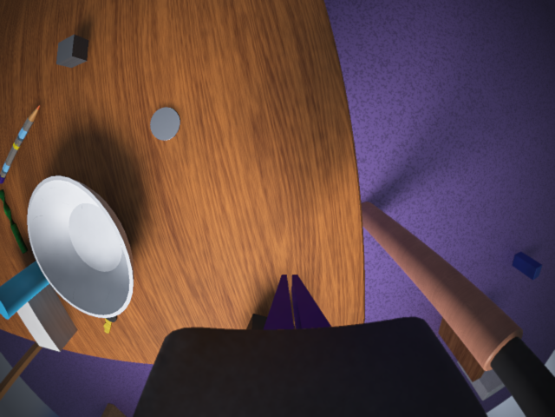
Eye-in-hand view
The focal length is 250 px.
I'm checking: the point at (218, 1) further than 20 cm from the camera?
no
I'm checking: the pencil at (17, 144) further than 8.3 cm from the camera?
yes
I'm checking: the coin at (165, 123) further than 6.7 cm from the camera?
yes
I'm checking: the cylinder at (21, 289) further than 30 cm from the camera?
no
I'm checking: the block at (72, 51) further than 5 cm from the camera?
yes
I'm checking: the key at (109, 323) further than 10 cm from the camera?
yes
